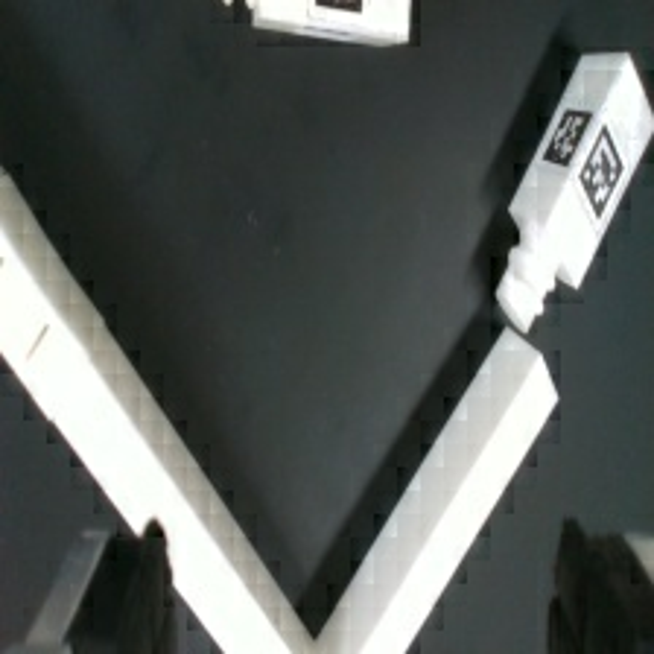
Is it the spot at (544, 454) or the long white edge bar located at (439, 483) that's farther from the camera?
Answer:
The spot at (544, 454), by depth.
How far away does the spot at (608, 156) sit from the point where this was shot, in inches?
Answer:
9.1 inches.
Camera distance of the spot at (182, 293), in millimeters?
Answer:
Looks like 215 millimeters.
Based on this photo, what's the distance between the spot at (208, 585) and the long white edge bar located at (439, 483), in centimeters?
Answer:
The distance is about 12.2 centimeters.
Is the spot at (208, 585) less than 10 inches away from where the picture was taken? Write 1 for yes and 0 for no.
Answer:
1
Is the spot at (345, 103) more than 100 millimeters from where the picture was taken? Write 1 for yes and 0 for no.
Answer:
1
